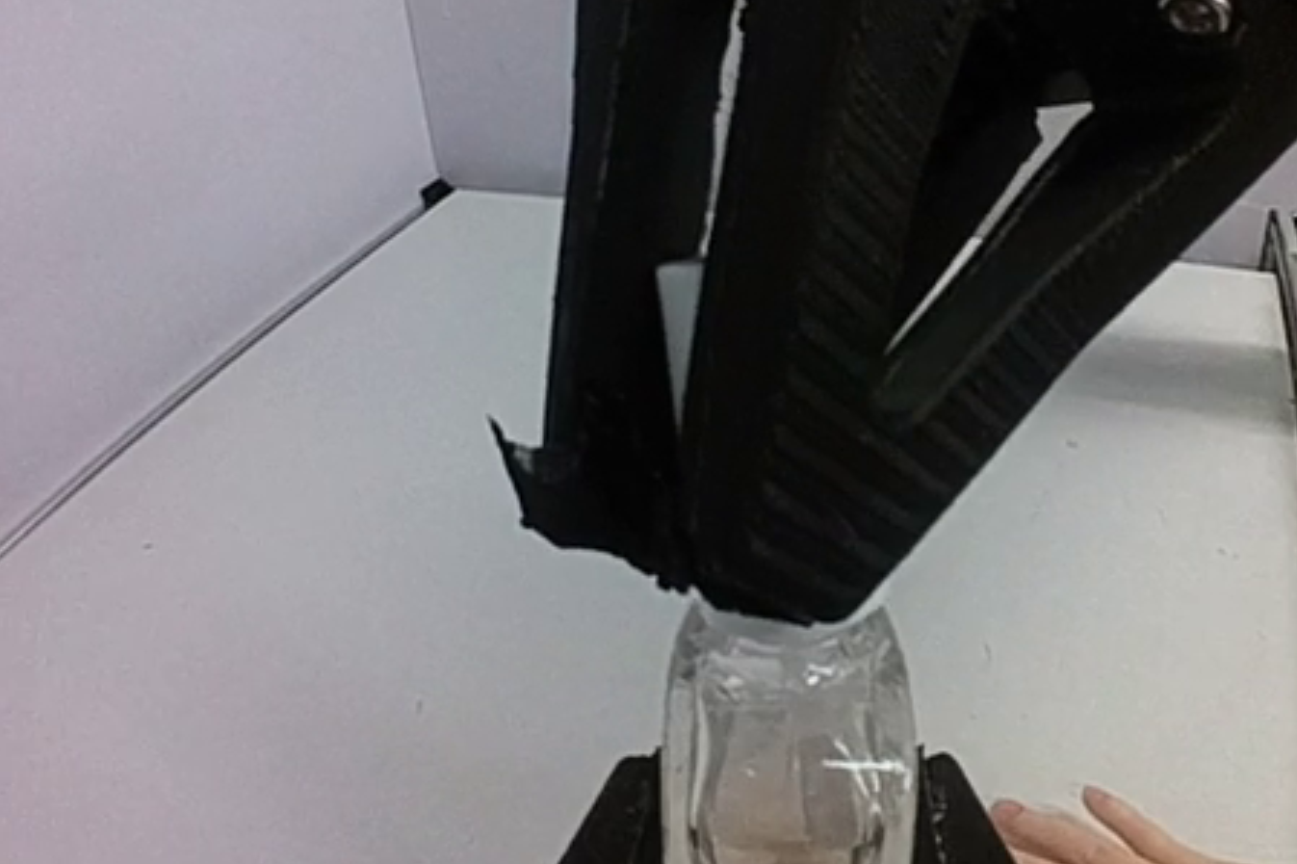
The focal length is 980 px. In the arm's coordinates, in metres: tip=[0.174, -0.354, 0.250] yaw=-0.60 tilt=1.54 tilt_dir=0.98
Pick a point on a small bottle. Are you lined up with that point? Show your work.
Small bottle: at (792, 726)
Where the gripper would land if it went straight down: (799, 789)
Error right in the image ≈ 0.001 m
Error up in the image ≈ -0.008 m, ignoring height (the point only appears above the landing spot because of the viewpoint)
Image right, in the arm's axes = (cos(yaw), sin(yaw)) = (cos(-0.60), sin(-0.60)) = (0.825, -0.565)
Image up, in the arm's axes = (-sin(yaw), cos(yaw)) = (0.565, 0.825)
Move = error right × image right + error up × image up = 0.001 × (0.825, -0.565) + (-0.008) × (0.565, 0.825) = (-0.004, -0.007) m
Target = tip + move = (0.174, -0.354) + (-0.004, -0.007) = (0.170, -0.361) m
Distance to move = √((-0.004)² + (-0.007)²) = 0.008 m
Lined up (within 0.02 m)? 0.008 < 0.02, so yes
